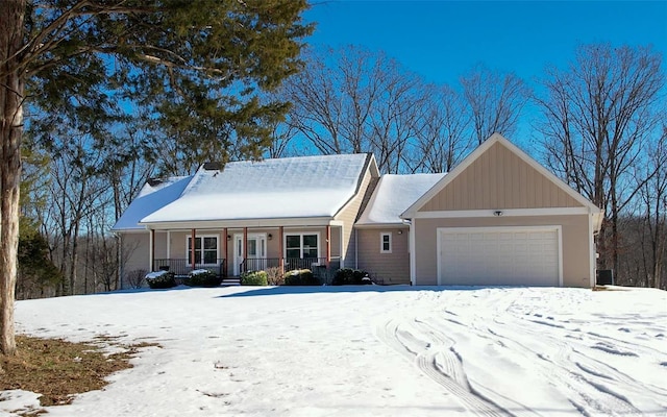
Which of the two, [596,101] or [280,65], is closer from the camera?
[280,65]

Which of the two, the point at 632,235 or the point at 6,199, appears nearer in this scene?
the point at 6,199

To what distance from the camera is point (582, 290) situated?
61.7 ft

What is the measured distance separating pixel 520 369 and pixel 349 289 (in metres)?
13.9

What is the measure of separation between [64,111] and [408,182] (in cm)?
2032

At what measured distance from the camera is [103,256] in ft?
97.3

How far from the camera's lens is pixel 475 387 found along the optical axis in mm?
6047

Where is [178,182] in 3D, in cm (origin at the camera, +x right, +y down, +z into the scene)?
(-810, -134, 3150)

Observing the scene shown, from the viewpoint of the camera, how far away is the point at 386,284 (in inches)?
1001

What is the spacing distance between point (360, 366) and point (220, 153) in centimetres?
485

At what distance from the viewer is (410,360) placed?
24.7ft

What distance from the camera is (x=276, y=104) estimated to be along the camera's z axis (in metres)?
10.1

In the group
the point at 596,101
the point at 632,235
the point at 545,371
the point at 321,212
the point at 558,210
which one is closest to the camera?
the point at 545,371

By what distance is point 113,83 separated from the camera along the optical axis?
10.4 m

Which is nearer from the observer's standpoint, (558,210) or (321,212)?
(558,210)

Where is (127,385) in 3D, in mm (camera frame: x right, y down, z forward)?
(-2187, 1877, 6391)

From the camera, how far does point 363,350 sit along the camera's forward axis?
26.9 feet

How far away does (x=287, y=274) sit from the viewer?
23266mm

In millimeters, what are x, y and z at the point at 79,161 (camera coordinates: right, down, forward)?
(-4729, -884, 11211)

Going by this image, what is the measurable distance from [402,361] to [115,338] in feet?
16.9

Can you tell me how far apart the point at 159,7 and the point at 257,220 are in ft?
54.5

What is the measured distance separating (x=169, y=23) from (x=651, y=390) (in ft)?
23.9

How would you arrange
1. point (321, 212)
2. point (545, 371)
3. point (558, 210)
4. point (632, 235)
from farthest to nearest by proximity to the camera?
point (632, 235), point (321, 212), point (558, 210), point (545, 371)
